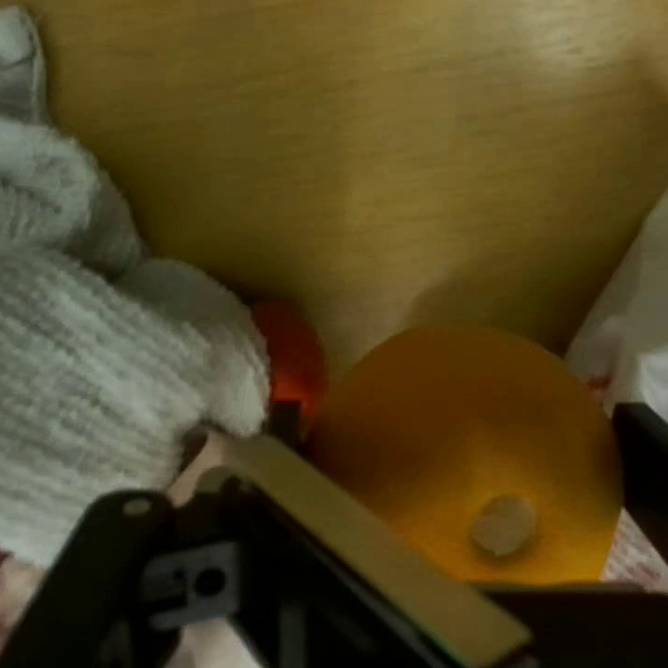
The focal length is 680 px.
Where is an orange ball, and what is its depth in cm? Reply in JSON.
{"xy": [459, 400], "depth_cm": 13.8}
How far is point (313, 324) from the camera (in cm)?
27.4
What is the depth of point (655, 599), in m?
0.093
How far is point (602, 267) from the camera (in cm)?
27.2
